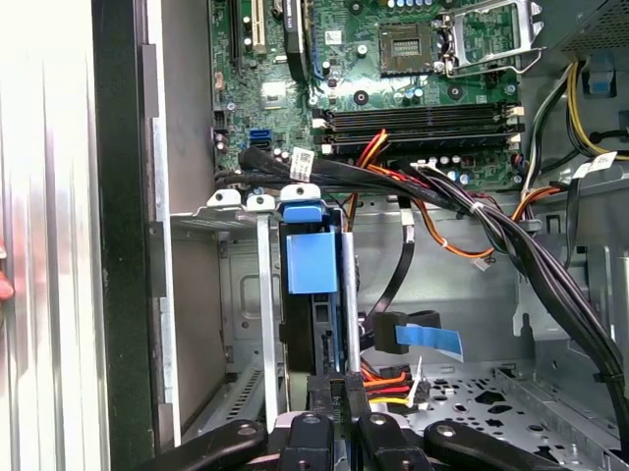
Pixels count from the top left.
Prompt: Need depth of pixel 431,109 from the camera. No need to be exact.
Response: 0.31 m.

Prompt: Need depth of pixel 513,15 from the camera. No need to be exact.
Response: 0.30 m.

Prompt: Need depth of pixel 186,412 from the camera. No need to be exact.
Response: 0.22 m.

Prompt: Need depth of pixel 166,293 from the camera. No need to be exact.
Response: 0.16 m.

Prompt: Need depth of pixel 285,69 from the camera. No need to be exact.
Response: 0.32 m.

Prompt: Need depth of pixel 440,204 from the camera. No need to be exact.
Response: 0.26 m.

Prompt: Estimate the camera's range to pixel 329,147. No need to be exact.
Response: 0.29 m.

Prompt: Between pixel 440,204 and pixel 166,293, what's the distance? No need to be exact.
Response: 0.18 m.

